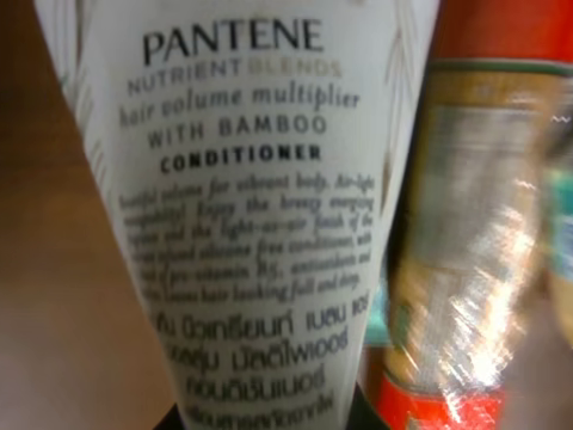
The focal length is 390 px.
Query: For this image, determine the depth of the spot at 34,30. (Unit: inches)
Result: 6.3
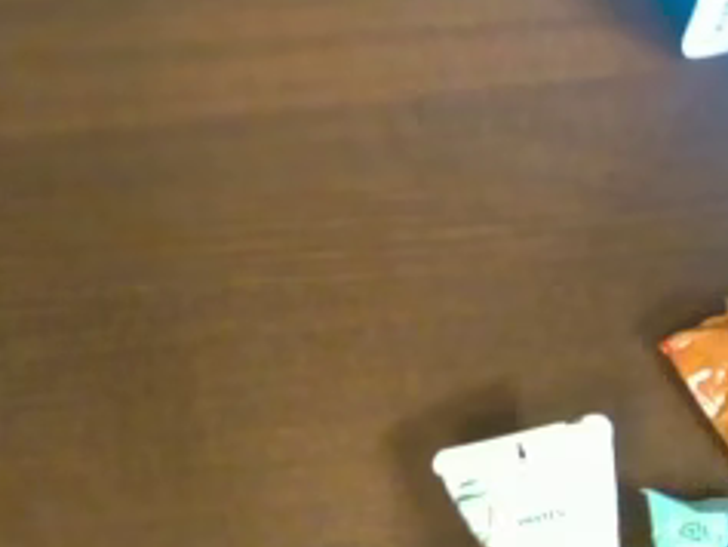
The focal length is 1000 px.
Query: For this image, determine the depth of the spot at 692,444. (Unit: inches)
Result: 19.6
